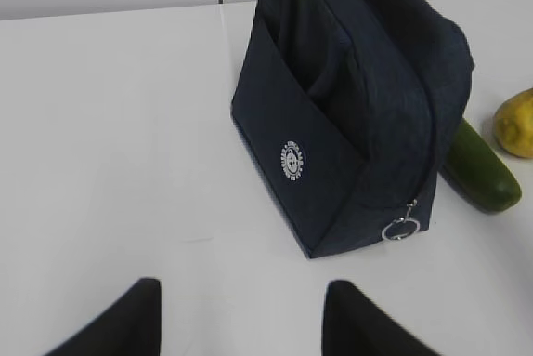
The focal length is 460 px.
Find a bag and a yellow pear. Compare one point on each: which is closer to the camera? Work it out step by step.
Bag: pixel (354, 88), depth: about 28.7 cm
Yellow pear: pixel (513, 119), depth: about 45.6 cm
Compare the depths: 28.7 < 45.6
Closer to the camera: bag
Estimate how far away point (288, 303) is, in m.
0.375
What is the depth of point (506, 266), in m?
0.396
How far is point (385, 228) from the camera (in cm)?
36.2
